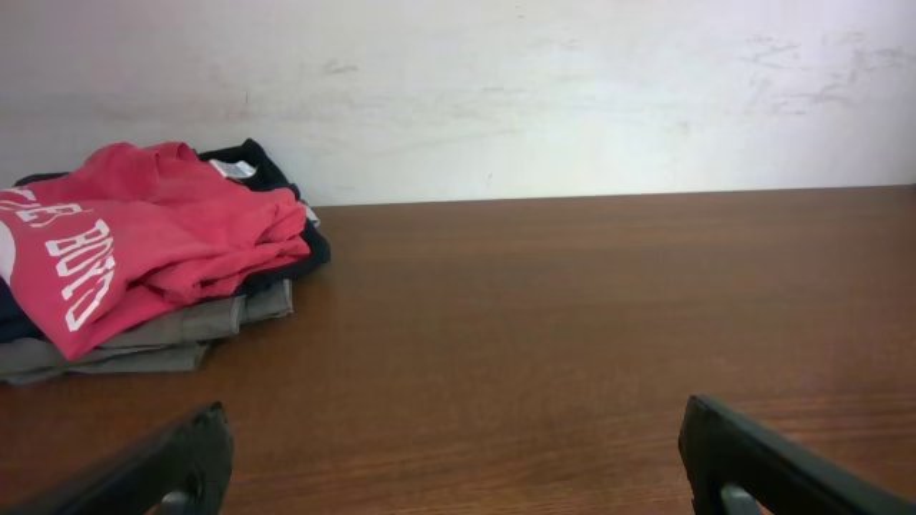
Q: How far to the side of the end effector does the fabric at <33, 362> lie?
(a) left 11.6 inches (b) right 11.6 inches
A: a
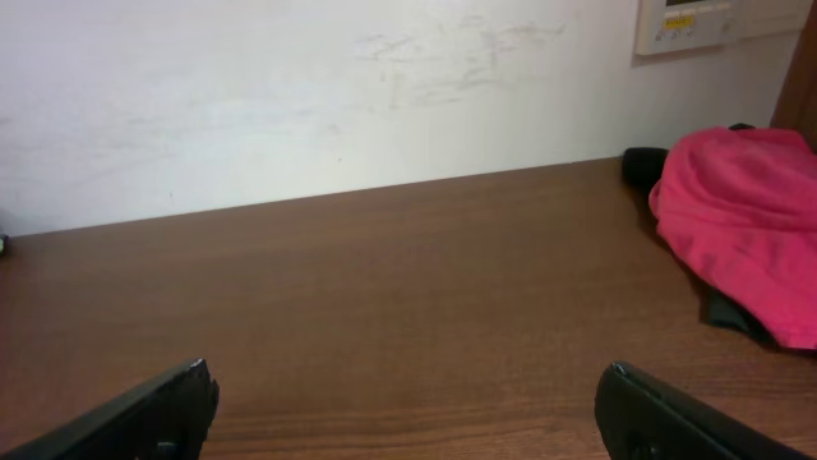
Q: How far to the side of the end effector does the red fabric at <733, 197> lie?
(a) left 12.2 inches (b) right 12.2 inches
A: b
